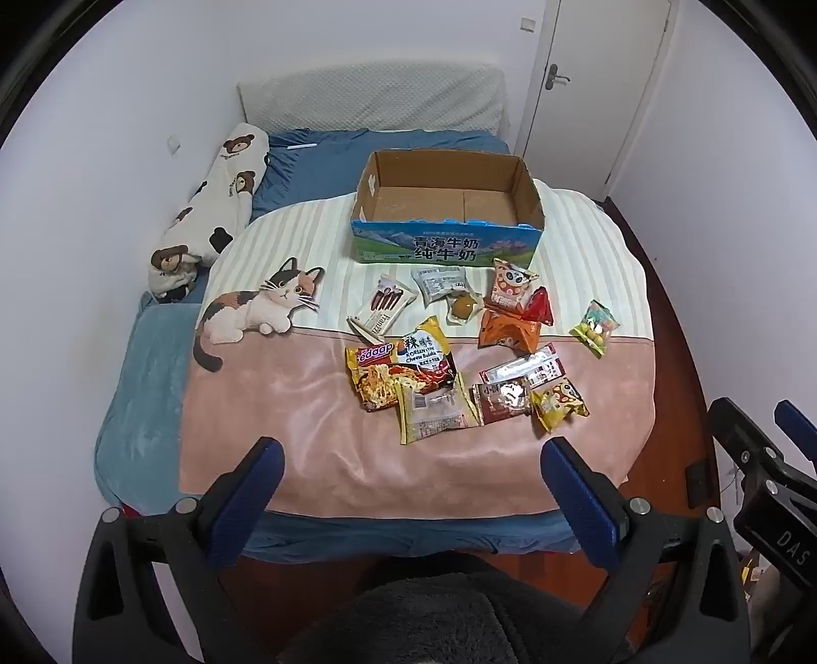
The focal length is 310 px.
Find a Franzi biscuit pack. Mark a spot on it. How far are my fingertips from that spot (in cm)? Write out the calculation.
Where the fingertips would meet: at (407, 429), depth ≈ 13.1 cm
Franzi biscuit pack: at (379, 309), depth ≈ 55.1 cm
Forward = object depth - fingertip depth = 55.1 - 13.1 = 42.0 cm
Right of the fingertips ≈ -5.0 cm
Down from the fingertips ≈ -10.4 cm
Straight-line distance = √(forward² + right² + down²) = √(42.0² + (-5.0)² + (-10.4)²) = 43.6 cm
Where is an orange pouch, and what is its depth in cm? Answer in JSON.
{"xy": [508, 332], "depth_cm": 52.7}
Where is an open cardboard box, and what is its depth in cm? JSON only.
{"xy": [446, 205], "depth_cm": 67.8}
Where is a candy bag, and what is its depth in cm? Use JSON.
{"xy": [596, 327], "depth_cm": 51.6}
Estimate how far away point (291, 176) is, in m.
1.355
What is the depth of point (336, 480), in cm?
45.3
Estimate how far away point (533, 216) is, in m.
0.551
